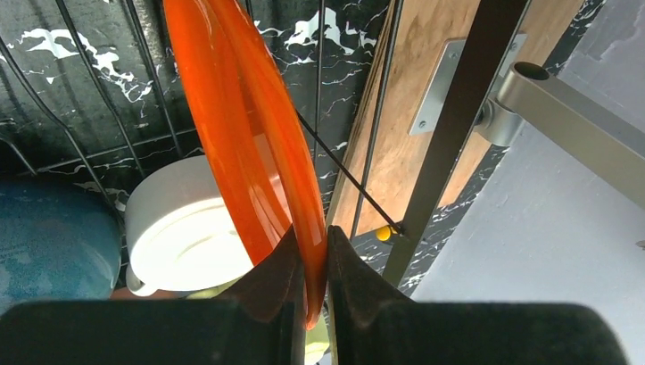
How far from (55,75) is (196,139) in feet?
0.306

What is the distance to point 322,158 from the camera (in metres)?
0.367

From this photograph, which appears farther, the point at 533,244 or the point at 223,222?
the point at 533,244

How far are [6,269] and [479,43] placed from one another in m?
0.229

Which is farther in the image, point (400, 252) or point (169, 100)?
point (169, 100)

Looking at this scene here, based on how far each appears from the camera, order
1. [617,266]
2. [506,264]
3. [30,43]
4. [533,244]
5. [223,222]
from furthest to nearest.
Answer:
[506,264]
[533,244]
[617,266]
[223,222]
[30,43]

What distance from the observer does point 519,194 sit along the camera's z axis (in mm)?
573

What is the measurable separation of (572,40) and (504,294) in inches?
16.57

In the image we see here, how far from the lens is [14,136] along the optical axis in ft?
0.709

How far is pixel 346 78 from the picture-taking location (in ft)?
1.010

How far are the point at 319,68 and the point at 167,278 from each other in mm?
183

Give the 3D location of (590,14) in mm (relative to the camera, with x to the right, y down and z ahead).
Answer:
(287, -180, 409)

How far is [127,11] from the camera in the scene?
0.653 ft

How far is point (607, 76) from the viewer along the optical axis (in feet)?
1.399

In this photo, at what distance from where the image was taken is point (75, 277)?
8.29 inches

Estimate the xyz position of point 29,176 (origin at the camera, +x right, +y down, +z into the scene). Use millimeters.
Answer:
(-163, -3, 212)

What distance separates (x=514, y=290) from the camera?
0.635 m
